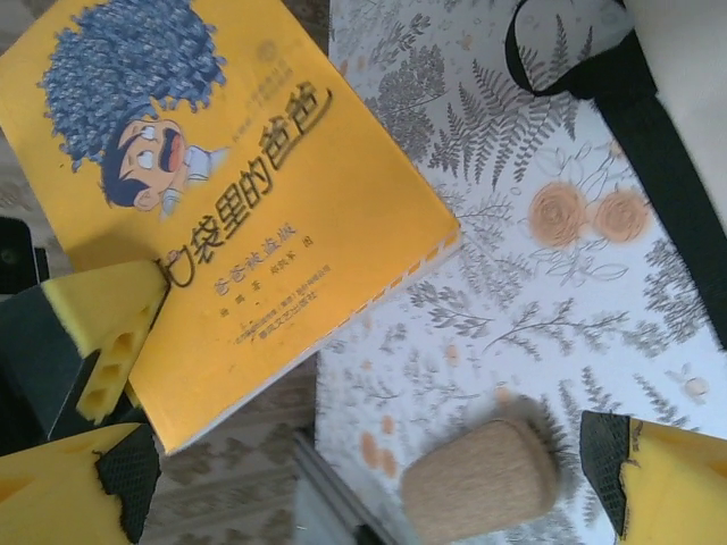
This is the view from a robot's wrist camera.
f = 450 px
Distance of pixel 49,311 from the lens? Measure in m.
0.160 m.
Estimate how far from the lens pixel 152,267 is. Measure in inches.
6.9 in.
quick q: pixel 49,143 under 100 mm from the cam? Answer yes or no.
No.
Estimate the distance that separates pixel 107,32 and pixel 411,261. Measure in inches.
6.9 in.
